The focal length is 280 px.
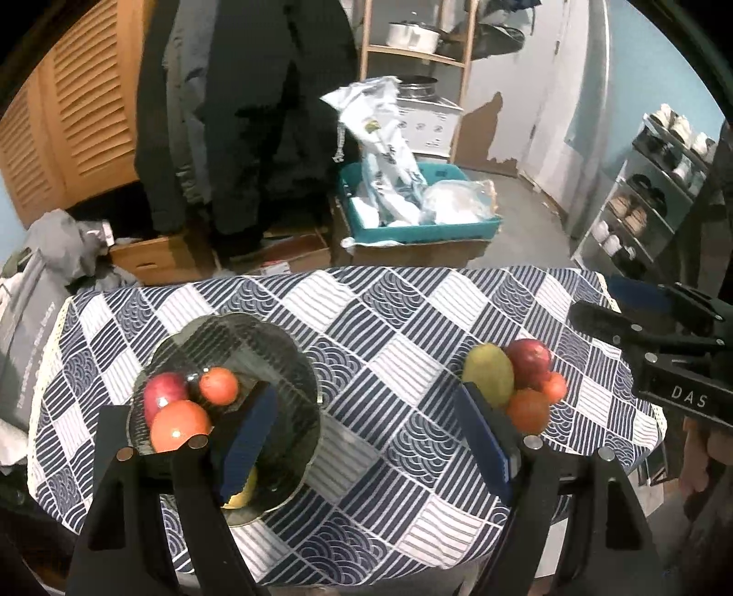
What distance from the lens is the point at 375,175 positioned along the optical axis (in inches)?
21.66

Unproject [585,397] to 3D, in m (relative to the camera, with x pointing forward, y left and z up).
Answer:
(0.332, -0.356, -0.142)

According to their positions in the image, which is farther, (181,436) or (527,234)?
(527,234)

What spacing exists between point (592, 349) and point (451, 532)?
39.7cm

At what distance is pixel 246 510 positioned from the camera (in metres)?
0.197

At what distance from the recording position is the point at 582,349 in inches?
15.19

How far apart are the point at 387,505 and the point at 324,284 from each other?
287 millimetres

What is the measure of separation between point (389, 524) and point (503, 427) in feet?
0.706

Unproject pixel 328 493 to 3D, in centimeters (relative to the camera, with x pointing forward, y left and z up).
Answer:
(23.6, 3.6, -18.3)

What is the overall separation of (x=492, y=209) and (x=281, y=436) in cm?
59.9

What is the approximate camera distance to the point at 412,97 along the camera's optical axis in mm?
664

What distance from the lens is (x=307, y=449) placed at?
256mm

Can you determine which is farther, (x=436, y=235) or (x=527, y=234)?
(x=527, y=234)

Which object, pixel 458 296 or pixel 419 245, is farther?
pixel 419 245

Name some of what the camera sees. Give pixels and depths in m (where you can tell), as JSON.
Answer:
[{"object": "checked blue-and-white tablecloth", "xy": [394, 321], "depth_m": 0.377}, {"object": "ribbed glass bowl", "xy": [256, 348]}, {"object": "yellow fruit", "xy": [240, 497]}, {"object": "red apple", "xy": [162, 396], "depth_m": 0.231}]

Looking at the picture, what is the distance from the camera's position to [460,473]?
266 mm

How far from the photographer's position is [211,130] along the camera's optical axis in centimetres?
37.6

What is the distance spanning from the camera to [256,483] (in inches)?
9.30
